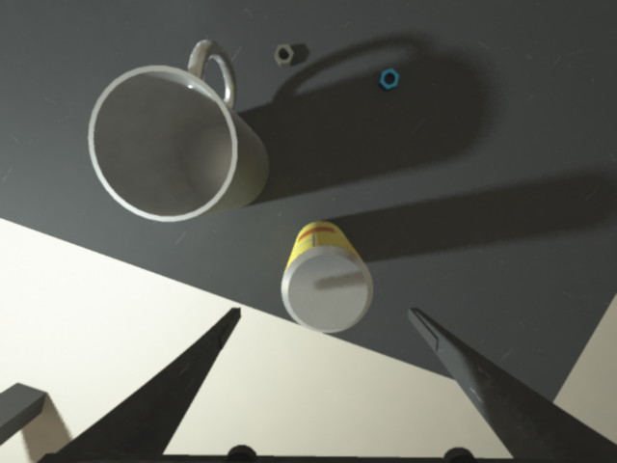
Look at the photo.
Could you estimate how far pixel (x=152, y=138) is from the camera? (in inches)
Somewhere near 8.3 in.

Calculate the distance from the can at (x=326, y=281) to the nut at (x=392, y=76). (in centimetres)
About 21.6 cm apart.

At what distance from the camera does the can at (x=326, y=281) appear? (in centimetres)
About 14.5 cm from the camera.

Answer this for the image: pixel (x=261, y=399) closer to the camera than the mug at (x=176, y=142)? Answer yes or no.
no

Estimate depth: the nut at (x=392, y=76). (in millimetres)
I'd say 249 mm.

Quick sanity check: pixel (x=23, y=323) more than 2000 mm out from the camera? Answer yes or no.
no

